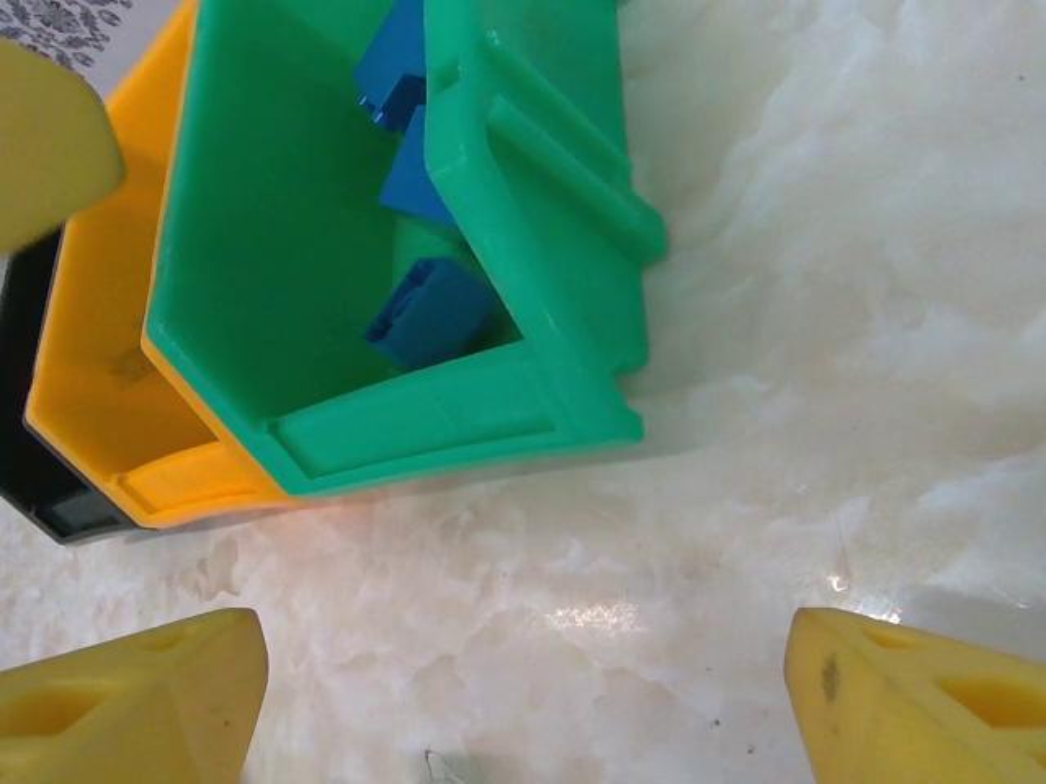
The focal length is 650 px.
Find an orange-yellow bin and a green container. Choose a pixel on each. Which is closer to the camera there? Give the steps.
Orange-yellow bin: at (103, 407), depth ≈ 26.4 cm
Green container: at (281, 257), depth ≈ 20.2 cm
Depths: 20.2 < 26.4
Closer: green container
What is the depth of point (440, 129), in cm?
10.8
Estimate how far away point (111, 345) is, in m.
0.271
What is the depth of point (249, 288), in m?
0.191
